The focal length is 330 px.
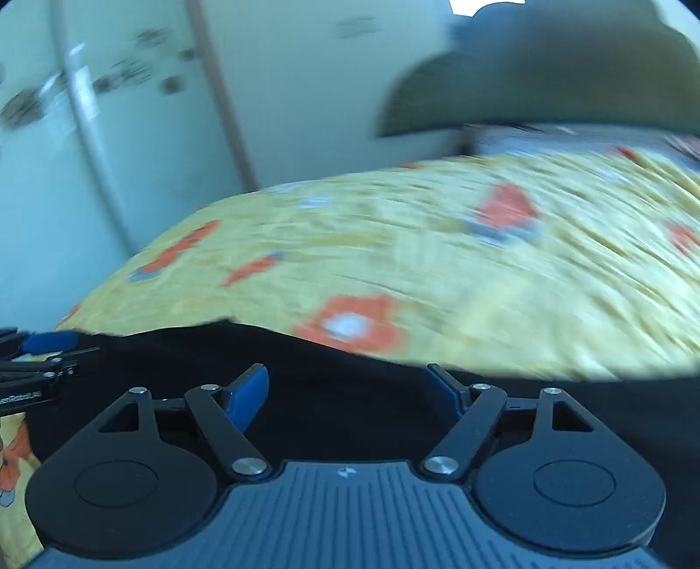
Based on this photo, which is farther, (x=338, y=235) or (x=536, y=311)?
(x=338, y=235)

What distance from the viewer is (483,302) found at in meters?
0.27

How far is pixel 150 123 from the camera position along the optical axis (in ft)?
3.45

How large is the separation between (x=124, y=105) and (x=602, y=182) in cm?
154.8

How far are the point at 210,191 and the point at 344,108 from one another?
74.0cm

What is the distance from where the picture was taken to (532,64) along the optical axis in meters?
0.92

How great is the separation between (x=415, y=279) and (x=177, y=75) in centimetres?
158.3

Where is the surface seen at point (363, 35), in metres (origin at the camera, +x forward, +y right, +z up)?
(1.091, 0.065, 1.125)

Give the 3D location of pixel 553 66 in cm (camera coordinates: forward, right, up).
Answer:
(88.7, 83.9, 93.3)

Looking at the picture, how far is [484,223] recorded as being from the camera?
15.29 inches

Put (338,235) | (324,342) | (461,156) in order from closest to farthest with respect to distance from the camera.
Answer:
(324,342) → (338,235) → (461,156)

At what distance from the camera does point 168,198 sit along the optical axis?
117.3 centimetres

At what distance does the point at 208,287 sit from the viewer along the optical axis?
1.436 ft

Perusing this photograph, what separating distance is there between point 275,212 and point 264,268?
25.6 centimetres

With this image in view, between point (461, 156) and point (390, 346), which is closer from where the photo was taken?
point (390, 346)

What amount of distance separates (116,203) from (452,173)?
44.17 inches

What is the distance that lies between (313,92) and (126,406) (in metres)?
1.57

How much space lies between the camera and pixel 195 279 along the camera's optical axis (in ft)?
1.55

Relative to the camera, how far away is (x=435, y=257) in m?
0.35

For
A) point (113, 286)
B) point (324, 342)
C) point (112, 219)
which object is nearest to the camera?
point (324, 342)

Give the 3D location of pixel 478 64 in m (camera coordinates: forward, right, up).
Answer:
(1.005, 0.528, 0.933)

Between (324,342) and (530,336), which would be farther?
(324,342)

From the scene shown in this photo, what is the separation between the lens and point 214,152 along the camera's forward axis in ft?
4.69
